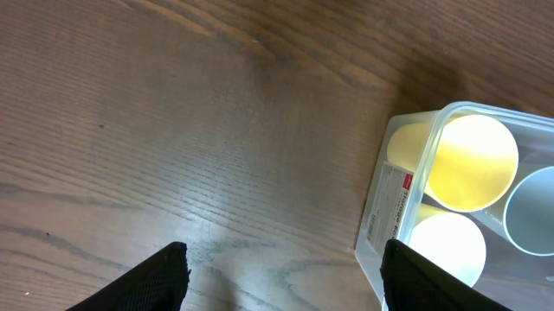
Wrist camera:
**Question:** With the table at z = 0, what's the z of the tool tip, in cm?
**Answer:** 19.3cm.

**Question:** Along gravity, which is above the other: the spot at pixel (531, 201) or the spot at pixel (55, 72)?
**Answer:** The spot at pixel (531, 201).

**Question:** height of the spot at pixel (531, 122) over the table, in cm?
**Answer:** 9.7cm.

